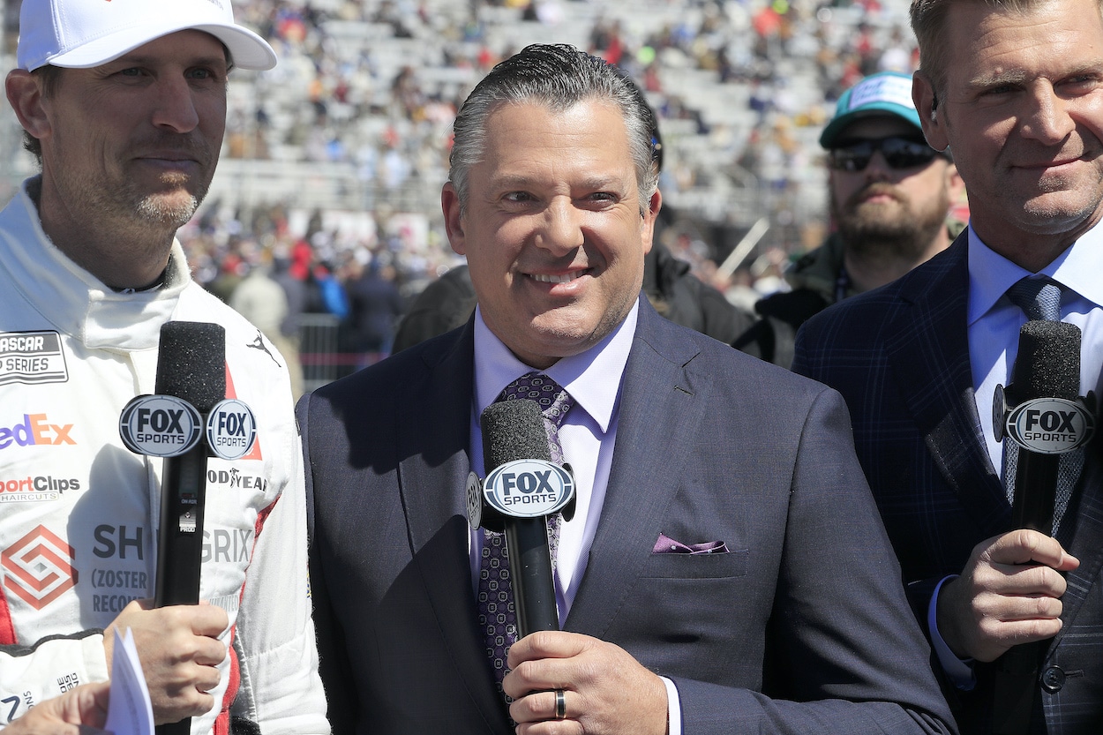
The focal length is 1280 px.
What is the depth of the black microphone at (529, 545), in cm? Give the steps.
Edges: (506, 400), (547, 630)
Physical size across the line of sight ~ 38.5 cm
Apparent size = sqrt((547 - 506)**2 + (630 - 400)**2) = 234 px
Depth = focal length * physical size / apparent size = 1280 * 38.5 / 234 = 210.6 cm
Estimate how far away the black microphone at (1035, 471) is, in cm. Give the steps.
Edges: (1055, 321), (1014, 528)
Physical size across the line of sight ~ 37.6 cm
Apparent size = sqrt((1055 - 1014)**2 + (528 - 321)**2) = 211 px
Depth = focal length * physical size / apparent size = 1280 * 37.6 / 211 = 228.1 cm
